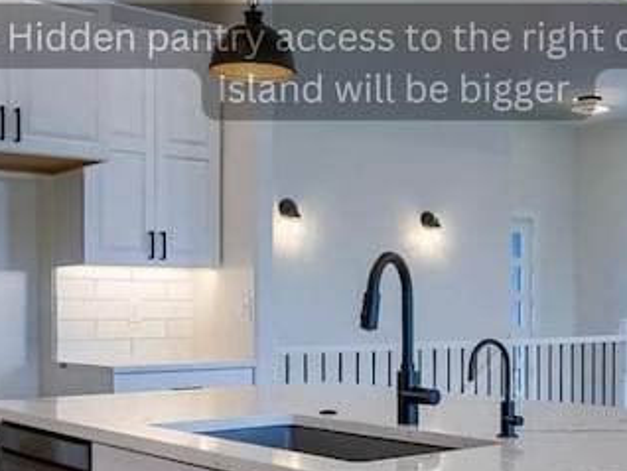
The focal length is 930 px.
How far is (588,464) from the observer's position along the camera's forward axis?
1594mm

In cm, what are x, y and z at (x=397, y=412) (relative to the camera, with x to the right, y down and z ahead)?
(21, 44, 228)

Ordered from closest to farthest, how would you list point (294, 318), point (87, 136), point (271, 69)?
point (271, 69) < point (87, 136) < point (294, 318)

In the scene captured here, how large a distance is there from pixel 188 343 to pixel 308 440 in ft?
9.63

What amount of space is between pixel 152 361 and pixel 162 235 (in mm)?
656

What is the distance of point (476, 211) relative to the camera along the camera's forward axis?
8557 mm

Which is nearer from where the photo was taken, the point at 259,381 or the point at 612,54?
the point at 259,381

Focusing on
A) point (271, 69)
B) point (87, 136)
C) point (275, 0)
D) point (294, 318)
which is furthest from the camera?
point (294, 318)

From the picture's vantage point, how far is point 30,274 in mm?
4970

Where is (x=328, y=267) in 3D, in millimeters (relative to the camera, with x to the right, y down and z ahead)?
(125, 261, 7650)

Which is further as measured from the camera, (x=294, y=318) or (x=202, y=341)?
(x=294, y=318)

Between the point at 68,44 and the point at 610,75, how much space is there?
463 cm

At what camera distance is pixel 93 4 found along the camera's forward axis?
472cm

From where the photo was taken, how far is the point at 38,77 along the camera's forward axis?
14.8 feet

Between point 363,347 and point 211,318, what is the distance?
3.48ft

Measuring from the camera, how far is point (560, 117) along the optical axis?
9.35 metres

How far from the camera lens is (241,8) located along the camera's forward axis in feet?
16.7

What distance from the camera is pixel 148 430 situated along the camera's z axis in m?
2.15

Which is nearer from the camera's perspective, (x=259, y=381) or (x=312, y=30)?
(x=259, y=381)

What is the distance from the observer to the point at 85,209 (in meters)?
4.64

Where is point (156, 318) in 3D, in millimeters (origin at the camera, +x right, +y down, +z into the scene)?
(-847, 456, 5156)

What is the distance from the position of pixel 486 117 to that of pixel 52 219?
4.91 meters

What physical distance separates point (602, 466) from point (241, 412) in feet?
3.68
